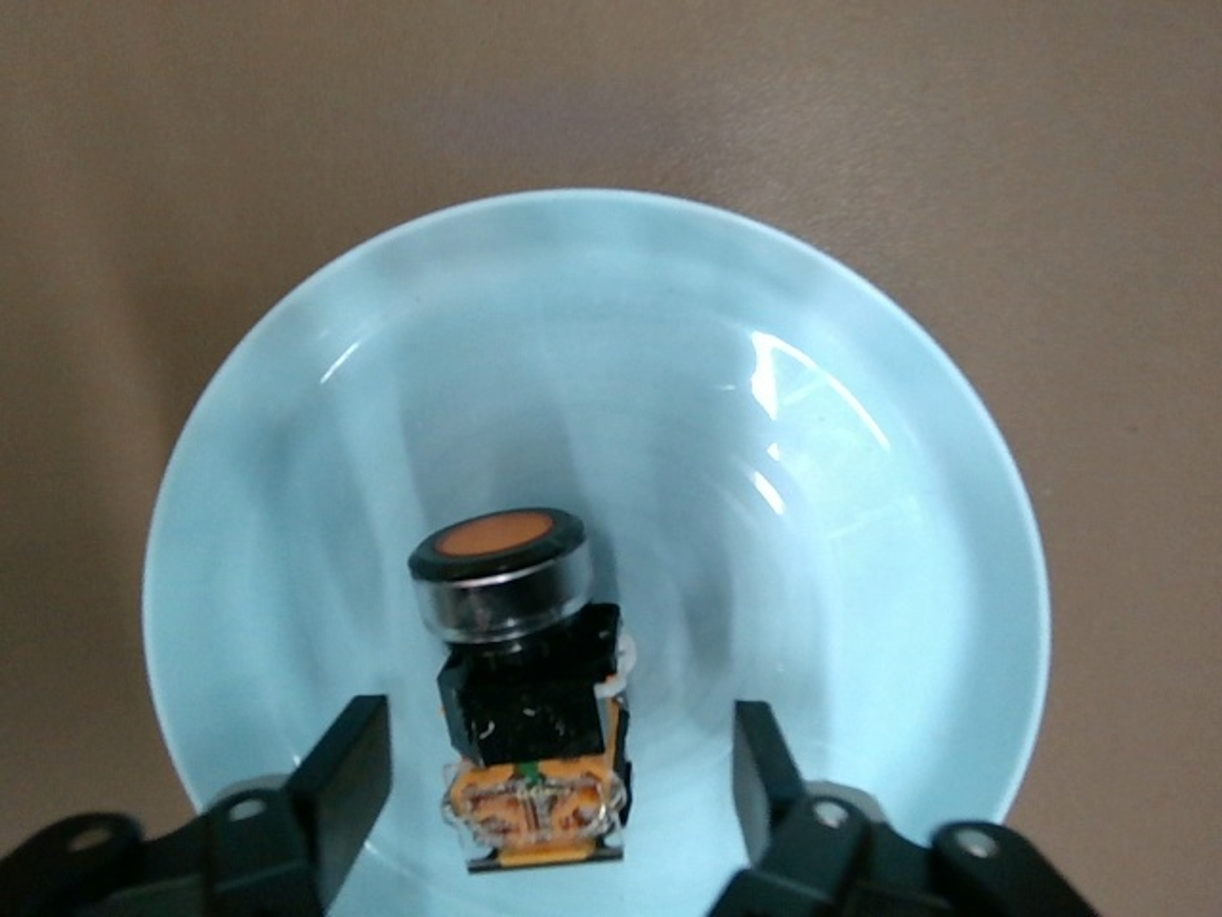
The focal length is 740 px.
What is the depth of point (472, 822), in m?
0.141
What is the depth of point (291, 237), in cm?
15.5
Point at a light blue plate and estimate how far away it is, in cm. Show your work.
Location: (795, 488)
Endpoints: (147, 554), (1041, 554)
Size in the image = 1041 - 147 = 894 px
Real size ~ 17.9 cm
Depth = focal length * real size / size in the image = 740 * 17.9 / 894 = 14.8 cm
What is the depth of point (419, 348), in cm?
15.3
